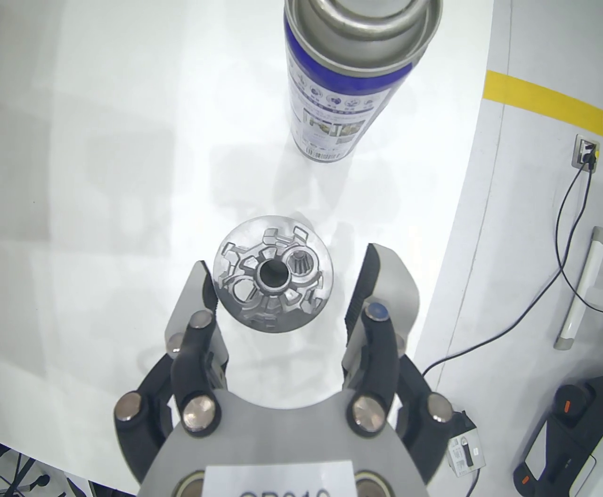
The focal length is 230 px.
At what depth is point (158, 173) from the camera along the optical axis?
0.512 feet

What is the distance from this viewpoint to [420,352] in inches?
31.04

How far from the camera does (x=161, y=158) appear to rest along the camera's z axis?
6.08 inches

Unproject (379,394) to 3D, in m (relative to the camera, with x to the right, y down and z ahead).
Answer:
(0.022, 0.041, 0.063)

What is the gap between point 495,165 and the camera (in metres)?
0.72

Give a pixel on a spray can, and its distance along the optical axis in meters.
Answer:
(349,80), 0.063 meters

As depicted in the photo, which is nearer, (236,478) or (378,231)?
(236,478)

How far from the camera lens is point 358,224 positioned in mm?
159

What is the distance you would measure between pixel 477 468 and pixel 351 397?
138.4 centimetres

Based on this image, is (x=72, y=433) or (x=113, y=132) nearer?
(x=113, y=132)

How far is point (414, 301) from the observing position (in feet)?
0.28

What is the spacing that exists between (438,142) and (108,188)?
236mm

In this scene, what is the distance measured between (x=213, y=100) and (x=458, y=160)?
0.17m

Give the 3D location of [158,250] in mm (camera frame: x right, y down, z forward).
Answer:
(-105, 2, 165)

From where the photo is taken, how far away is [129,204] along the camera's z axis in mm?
160

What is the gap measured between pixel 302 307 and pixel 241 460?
65 mm

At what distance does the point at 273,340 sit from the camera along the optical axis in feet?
0.57

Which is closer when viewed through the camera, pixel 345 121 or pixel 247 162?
pixel 345 121
